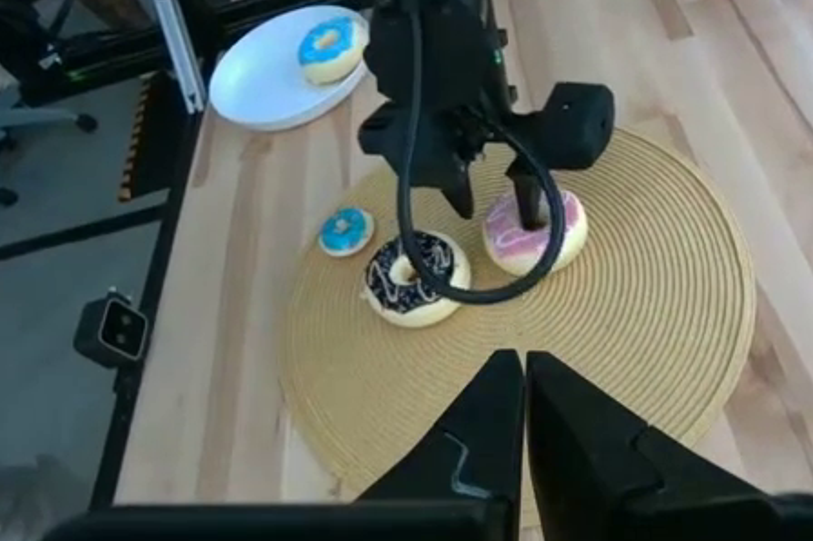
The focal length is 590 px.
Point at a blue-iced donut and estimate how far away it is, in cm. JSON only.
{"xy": [331, 48], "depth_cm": 63.2}
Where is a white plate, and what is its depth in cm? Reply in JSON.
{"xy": [264, 95], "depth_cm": 65.8}
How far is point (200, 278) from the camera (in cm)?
54.7
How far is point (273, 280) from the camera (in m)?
0.524
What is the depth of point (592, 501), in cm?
7.0
